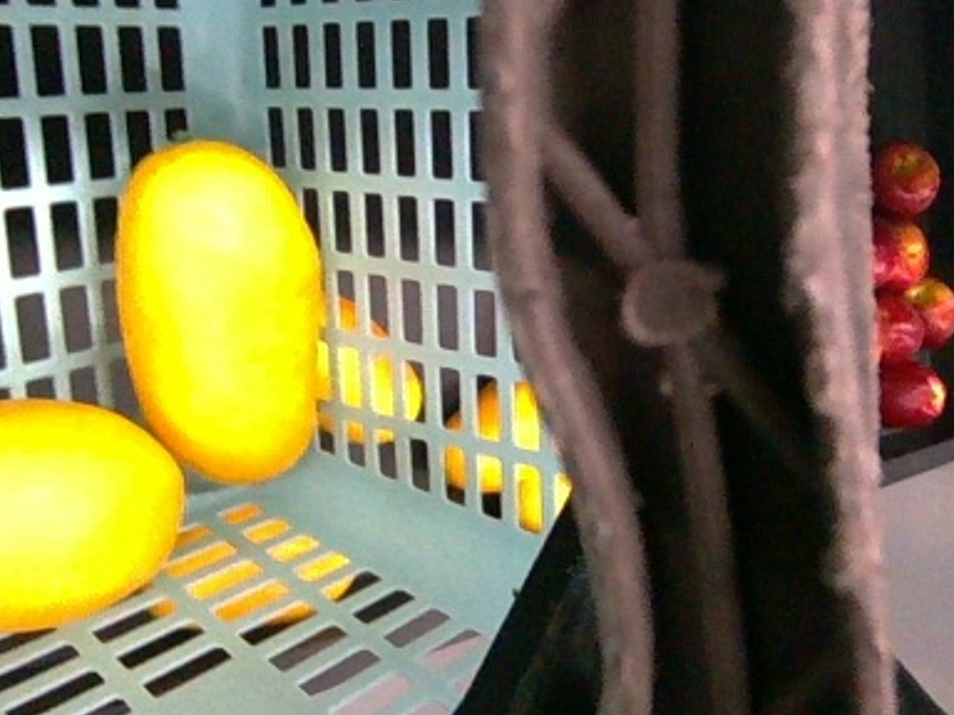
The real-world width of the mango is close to 0.06 metres.
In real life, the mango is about 0.10 metres long.
